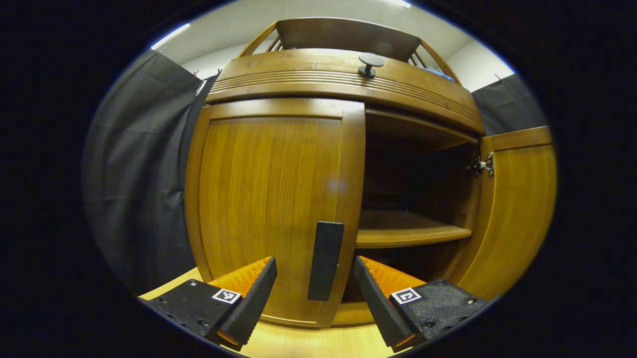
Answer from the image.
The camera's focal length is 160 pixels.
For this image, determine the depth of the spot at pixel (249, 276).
Approximately 9.7 centimetres
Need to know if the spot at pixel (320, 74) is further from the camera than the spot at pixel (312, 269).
Yes
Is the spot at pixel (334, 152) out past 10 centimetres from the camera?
Yes
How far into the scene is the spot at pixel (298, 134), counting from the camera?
Approximately 20.2 centimetres
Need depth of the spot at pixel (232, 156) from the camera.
Approximately 20.4 centimetres
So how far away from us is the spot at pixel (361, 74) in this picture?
Approximately 19.8 centimetres
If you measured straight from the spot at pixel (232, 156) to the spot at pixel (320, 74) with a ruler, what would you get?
Approximately 19.9 centimetres
